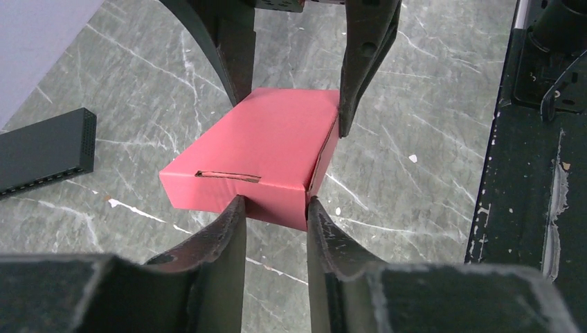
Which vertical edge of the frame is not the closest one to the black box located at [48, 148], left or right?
right
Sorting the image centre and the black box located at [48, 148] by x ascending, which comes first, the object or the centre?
the object
